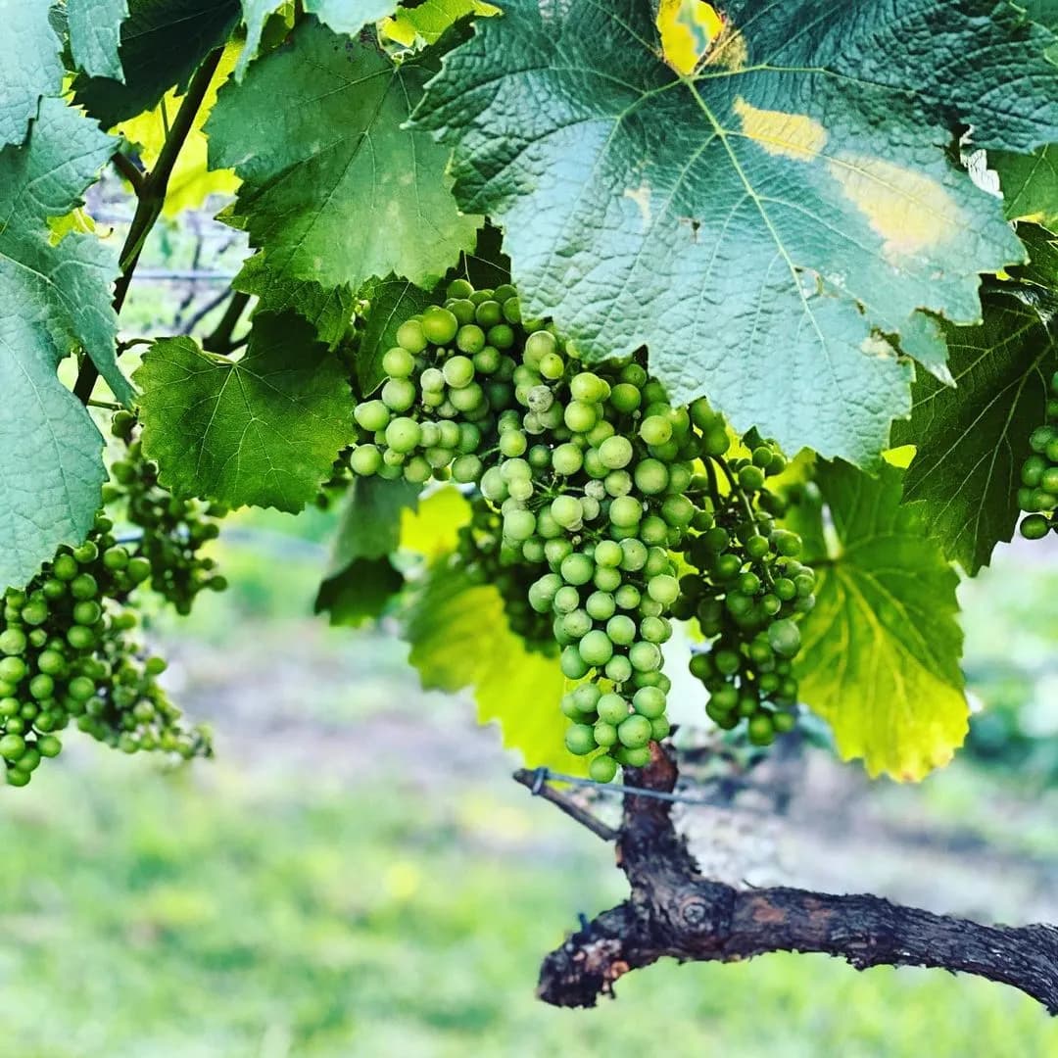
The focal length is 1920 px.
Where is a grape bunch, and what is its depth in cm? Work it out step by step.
Location: (595, 517)
Endpoints: (412, 318), (785, 725)
Apparent span = sqrt((785 - 412)^2 + (725 - 318)^2) = 552 px
Actual span: about 14.4 cm
Depth = focal length * actual span / apparent span = 1920 * 14.4 / 552 = 50.1 cm
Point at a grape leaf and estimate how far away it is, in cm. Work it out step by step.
Location: (884, 633)
Endpoints: (855, 467), (902, 779)
Apparent span = sqrt((902 - 855)^2 + (779 - 467)^2) = 316 px
Actual span: about 11.5 cm
Depth = focal length * actual span / apparent span = 1920 * 11.5 / 316 = 69.9 cm
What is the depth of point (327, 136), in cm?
51.5
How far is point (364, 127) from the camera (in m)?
0.517
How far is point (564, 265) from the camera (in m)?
0.476
